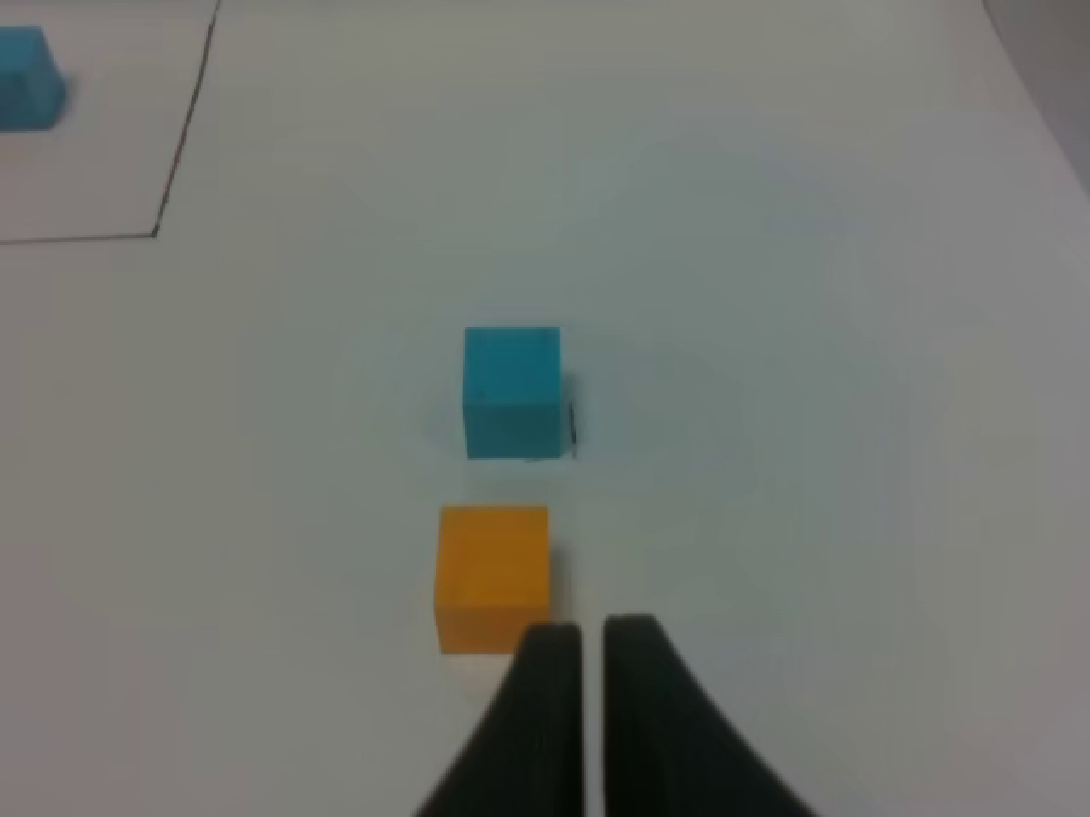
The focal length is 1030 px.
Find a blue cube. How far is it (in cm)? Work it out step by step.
Location: (513, 404)
Endpoints: (513, 329), (513, 457)
Size in the image = 457 - 329 = 128 px
True size: about 5.4 cm
Distance = focal length * true size / size in the image = 1030 * 5.4 / 128 = 43.5 cm
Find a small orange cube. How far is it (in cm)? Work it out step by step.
Location: (494, 545)
Endpoints: (492, 506), (492, 652)
Size in the image = 652 - 506 = 146 px
True size: about 5.4 cm
Distance = focal length * true size / size in the image = 1030 * 5.4 / 146 = 38.1 cm
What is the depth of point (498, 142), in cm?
57.7
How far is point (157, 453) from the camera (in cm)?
44.1
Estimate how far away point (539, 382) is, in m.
0.420
